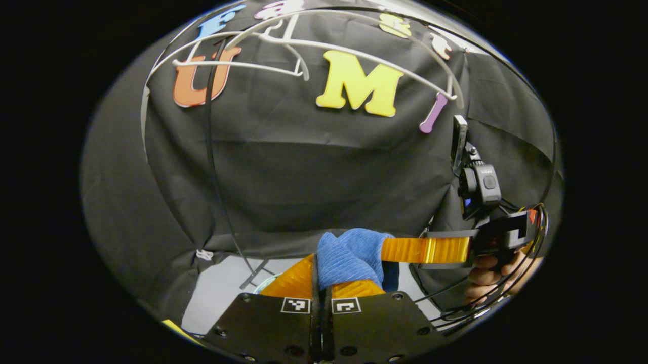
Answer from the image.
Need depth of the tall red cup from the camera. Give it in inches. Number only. not found
